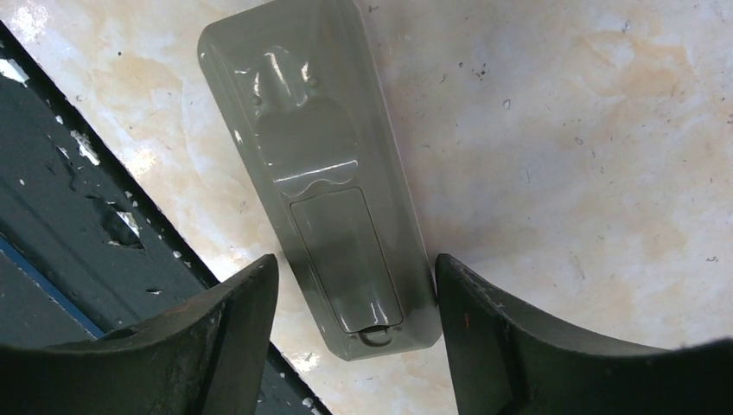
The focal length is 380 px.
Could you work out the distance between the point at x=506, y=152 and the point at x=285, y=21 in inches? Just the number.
3
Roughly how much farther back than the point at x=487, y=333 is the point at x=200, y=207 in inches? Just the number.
2
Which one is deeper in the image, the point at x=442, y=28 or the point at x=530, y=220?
point at x=530, y=220
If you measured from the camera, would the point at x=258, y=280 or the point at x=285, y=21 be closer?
point at x=285, y=21
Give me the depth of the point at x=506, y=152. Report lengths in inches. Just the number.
5
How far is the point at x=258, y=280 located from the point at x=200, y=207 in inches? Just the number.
2
